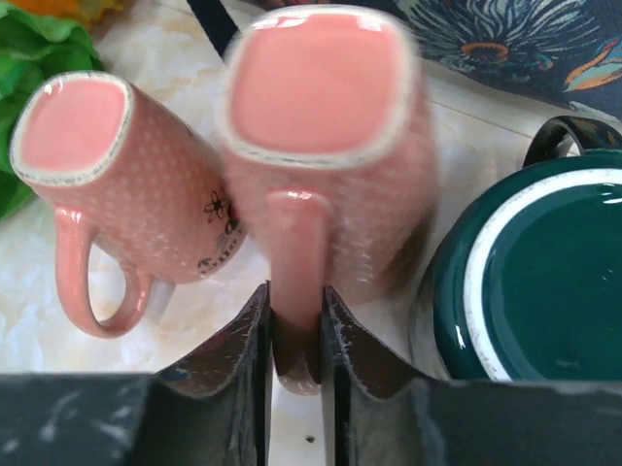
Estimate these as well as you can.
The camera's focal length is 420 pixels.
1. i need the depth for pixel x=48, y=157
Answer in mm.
134
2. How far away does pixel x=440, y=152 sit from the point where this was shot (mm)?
202
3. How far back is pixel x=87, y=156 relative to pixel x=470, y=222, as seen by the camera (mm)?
24
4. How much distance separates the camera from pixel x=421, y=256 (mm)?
186
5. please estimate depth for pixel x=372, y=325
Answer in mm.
183
